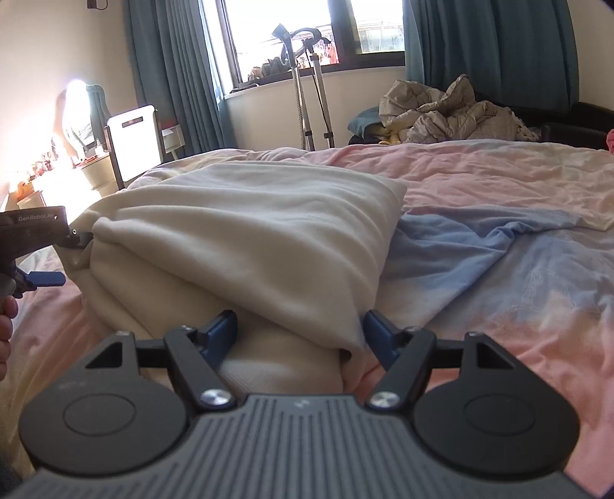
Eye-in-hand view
Estimate depth: the bed near <499, 184>. (Unit: cm) No need to be exact. Spell it out. Answer: thirty-six centimetres
So how much further back is the grey bedding near <449, 111> than the sweater near <246, 230>, then in cm? No need to be exact. Spell it out. Answer: eighty-seven centimetres
For my depth test, please say which of the spot at <130, 157> and the pale blue garment near <461, 246> is the farther object. Answer: the spot at <130, 157>
Which has more distance from the camera: the spot at <182, 132> or the crutches near <322, 91>? Answer: the spot at <182, 132>
Distance of the spot at <429, 140> from camera < 40 centimetres? Answer: no
At what distance from the camera does the spot at <356, 337> appear in cm? No need to be exact. Spell it out. Answer: twelve centimetres
Which is at a greater distance from the camera, the spot at <441, 124> or the spot at <492, 355>? Answer: the spot at <441, 124>
How far from the camera would you say the spot at <202, 390> is in cm? No need to be exact. Spell it out. Answer: six centimetres
